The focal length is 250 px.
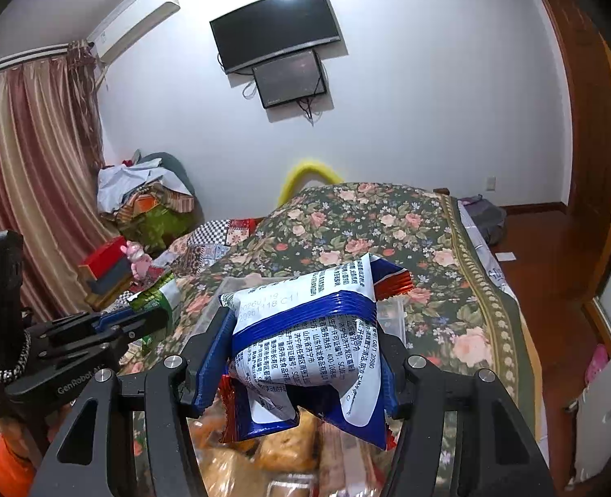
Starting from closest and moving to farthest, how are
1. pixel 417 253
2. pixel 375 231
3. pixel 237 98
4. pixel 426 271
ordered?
pixel 426 271 → pixel 417 253 → pixel 375 231 → pixel 237 98

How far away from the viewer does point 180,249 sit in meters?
1.16

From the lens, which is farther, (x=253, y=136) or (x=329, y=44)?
(x=253, y=136)

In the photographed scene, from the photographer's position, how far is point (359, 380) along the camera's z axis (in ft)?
0.25

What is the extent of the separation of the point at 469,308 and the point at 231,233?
39.55 inches

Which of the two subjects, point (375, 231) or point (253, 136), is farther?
point (253, 136)

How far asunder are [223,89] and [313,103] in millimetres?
597

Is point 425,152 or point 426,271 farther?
point 425,152

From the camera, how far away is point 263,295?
4.15 inches

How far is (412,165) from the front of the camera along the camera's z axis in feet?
4.66

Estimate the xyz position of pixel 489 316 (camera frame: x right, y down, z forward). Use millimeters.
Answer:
(248, 89, 260)

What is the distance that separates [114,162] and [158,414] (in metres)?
2.49

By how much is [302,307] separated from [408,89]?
1.56 meters

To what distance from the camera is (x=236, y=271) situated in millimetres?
592

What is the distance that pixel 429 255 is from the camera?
1.635 ft

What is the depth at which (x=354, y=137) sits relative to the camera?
1399 millimetres

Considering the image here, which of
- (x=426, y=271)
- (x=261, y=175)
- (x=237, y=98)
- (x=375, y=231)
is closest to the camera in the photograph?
(x=426, y=271)

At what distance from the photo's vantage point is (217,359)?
82 mm

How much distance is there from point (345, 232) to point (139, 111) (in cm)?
191.7

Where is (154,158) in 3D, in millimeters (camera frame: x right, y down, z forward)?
(-1152, -702, 1594)

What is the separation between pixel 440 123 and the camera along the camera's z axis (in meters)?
1.23

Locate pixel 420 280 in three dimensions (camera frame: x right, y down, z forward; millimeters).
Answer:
(218, 59, 438)

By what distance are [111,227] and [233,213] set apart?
96.5cm
